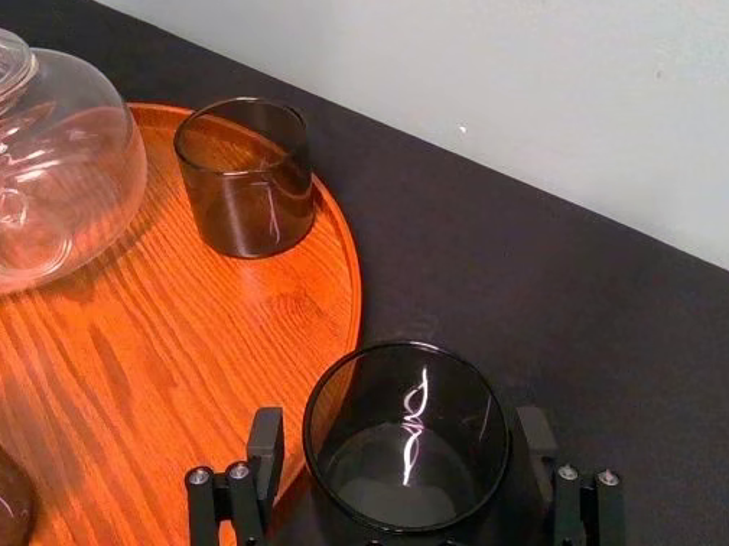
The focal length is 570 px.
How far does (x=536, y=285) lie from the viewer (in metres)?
0.294

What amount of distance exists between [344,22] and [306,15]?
0.035 meters

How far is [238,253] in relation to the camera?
0.299 meters

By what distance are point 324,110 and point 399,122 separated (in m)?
0.056

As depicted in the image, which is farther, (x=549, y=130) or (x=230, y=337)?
(x=549, y=130)

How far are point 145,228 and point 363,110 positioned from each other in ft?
0.597

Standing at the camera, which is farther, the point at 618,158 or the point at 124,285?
the point at 618,158

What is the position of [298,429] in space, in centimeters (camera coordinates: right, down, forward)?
(-2.7, 6.4, 23.6)

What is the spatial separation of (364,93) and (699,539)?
0.326 metres

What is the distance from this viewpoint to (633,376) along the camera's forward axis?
0.842ft

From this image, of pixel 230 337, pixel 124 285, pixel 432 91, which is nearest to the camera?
pixel 230 337

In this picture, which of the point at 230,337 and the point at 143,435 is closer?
the point at 143,435

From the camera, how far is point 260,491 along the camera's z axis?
15.4 cm

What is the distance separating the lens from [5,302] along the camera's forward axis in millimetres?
283

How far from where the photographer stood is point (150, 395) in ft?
0.813

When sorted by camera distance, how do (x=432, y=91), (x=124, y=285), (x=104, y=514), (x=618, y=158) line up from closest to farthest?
(x=104, y=514), (x=124, y=285), (x=618, y=158), (x=432, y=91)

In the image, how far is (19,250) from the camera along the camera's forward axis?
0.256 m

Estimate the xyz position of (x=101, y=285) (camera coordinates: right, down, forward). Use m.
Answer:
(-0.133, 0.006, 0.291)

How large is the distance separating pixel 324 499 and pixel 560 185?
0.252m

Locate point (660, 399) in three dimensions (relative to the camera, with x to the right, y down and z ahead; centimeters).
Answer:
(13.1, 5.6, 24.8)

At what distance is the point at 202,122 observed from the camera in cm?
29.6

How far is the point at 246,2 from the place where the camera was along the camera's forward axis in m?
0.427

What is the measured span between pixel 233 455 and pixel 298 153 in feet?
0.456
